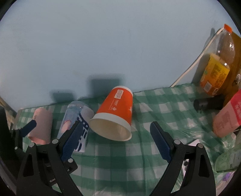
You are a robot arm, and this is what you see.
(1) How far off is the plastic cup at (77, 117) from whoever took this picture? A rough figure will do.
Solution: 17 cm
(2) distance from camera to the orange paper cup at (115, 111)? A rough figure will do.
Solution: 16 cm
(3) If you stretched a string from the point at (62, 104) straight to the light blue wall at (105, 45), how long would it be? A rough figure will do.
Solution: 24 cm
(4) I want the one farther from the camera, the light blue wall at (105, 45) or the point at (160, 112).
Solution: the point at (160, 112)
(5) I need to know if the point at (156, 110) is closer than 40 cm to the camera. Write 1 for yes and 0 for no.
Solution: 1
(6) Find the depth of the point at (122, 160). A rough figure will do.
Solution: 16 cm
